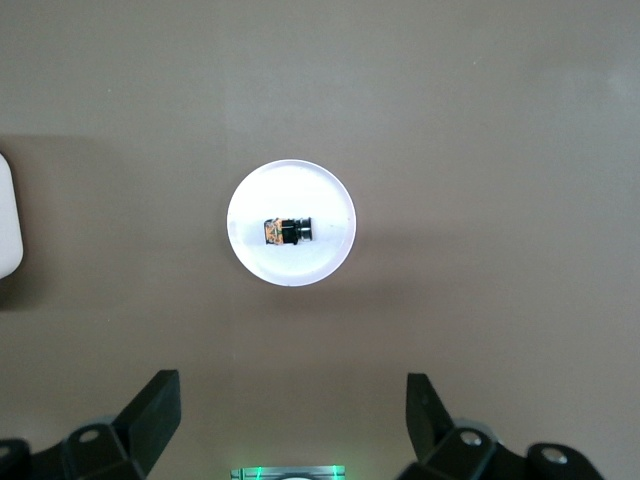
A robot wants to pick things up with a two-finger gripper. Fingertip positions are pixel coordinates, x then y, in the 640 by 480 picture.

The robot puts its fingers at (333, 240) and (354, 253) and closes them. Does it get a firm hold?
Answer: Yes

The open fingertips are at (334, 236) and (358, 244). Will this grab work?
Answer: Yes

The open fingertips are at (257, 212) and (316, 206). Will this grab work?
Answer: No

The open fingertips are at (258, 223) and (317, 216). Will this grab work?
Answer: Yes

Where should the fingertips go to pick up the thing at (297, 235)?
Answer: [[288, 210], [290, 248]]

